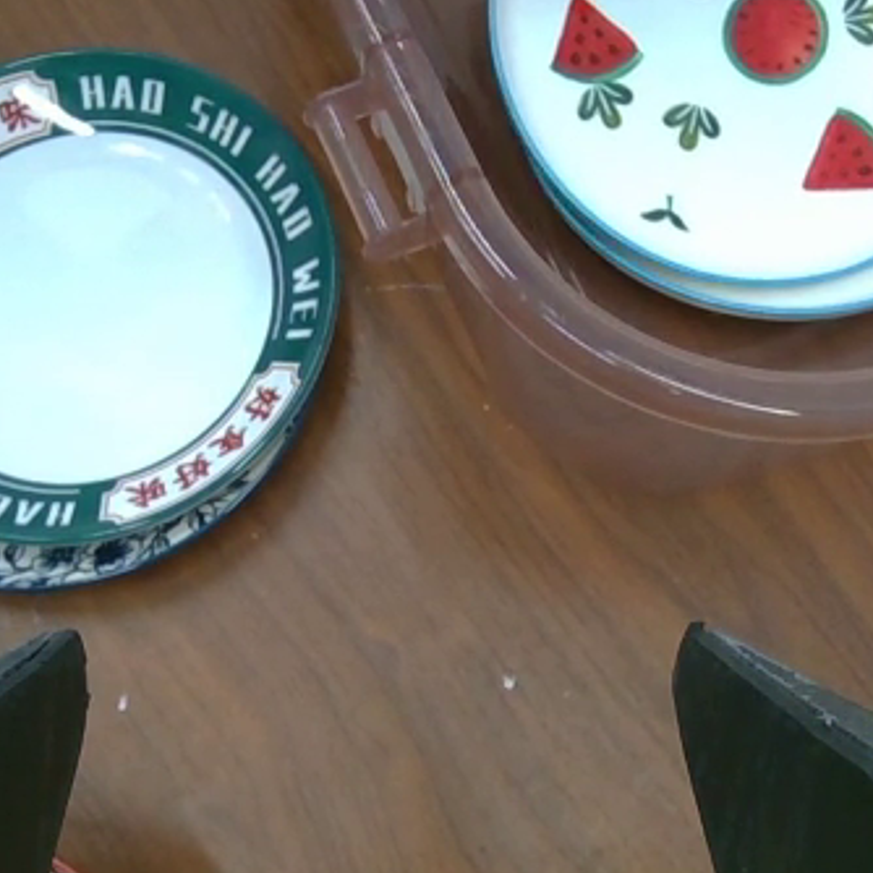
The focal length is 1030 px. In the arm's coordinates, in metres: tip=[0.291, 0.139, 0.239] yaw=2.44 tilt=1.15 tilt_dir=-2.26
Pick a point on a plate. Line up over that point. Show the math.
Plate: at (793, 74)
Going straight down, the gripper lands at: (396, 749)
Gap right in the image: about 0.151 m
Gap up in the image: about 0.244 m
Image right, in the arm's axes = (cos(yaw), sin(yaw)) = (cos(2.44), sin(2.44)) = (-0.764, 0.645)
Image up, in the arm's axes = (-sin(yaw), cos(yaw)) = (-0.645, -0.764)
Move = gap right * image right + gap up * image up = 0.151 * (-0.764, 0.645) + 0.244 * (-0.645, -0.764) = (-0.273, -0.089) m
New position = tip + move = (0.291, 0.139) + (-0.273, -0.089) = (0.018, 0.050) m
Length of the move = sqrt((-0.273)^2 + (-0.089)^2) = 0.287 m
Lined up before the move (within 0.02 m)? 0.287 >= 0.02, so no
